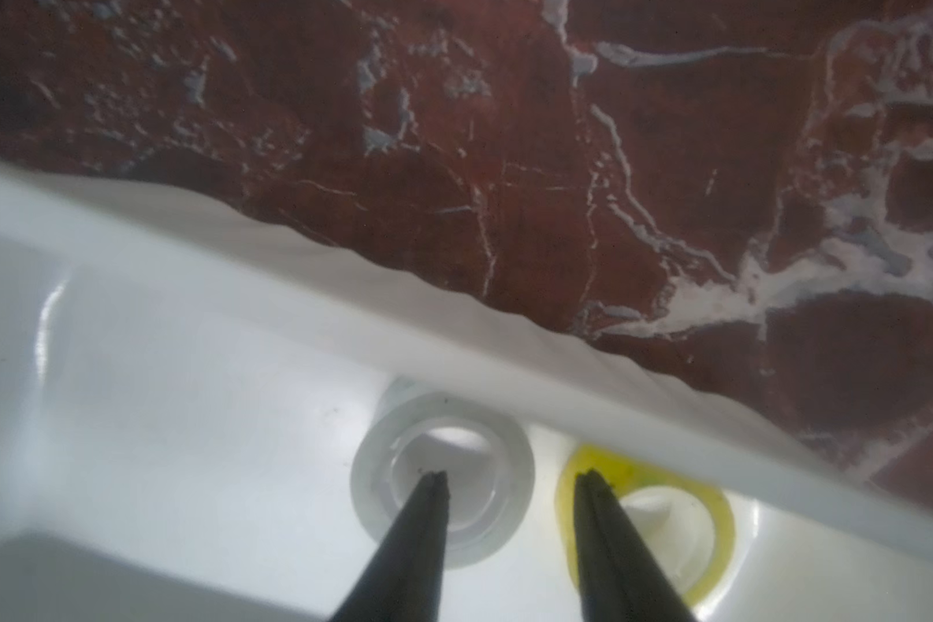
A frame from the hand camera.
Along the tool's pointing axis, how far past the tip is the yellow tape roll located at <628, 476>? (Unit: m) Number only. 0.010
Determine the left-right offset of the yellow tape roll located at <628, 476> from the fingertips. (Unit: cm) right: 3.2
